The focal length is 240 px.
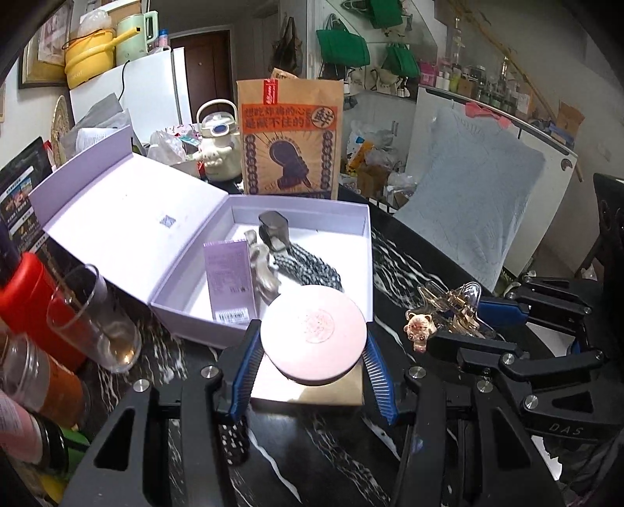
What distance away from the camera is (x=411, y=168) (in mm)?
1610

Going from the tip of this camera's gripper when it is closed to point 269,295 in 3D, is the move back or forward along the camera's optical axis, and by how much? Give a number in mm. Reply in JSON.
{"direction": "forward", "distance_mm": 134}

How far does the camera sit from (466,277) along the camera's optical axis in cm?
31.1

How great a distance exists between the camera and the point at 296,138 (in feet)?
1.03

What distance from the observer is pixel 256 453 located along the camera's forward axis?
0.526ft

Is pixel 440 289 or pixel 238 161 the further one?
pixel 238 161

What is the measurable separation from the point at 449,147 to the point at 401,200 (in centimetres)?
85.3

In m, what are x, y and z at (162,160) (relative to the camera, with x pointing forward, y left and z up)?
(0.387, 0.304, 0.211)

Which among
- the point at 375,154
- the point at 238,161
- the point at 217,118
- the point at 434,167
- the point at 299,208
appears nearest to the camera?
the point at 299,208

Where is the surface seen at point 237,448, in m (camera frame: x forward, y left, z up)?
(0.161, 0.066, -0.166)

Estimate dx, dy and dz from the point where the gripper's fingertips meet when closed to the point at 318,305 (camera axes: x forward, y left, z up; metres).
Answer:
(-0.019, -0.004, 0.015)

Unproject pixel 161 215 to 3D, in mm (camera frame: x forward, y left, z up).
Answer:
(270, 200, 65)

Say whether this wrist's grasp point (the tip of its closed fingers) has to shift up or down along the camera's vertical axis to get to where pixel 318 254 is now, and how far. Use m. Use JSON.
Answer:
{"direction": "up", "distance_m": 0.049}

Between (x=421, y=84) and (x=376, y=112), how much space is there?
0.76 metres

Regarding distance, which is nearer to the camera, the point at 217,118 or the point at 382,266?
the point at 382,266

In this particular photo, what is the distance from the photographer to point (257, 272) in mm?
265

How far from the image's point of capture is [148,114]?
0.65 metres

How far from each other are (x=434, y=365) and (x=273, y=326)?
0.21 metres

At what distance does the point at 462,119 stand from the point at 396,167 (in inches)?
47.20

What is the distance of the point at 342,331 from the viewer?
104 mm

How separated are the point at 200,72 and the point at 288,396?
4046mm

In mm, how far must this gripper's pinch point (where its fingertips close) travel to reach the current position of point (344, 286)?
172

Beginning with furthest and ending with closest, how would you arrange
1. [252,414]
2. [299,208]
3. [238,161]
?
[238,161]
[299,208]
[252,414]

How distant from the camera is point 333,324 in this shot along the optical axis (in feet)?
0.35

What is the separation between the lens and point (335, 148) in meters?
0.33

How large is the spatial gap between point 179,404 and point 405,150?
2.32m
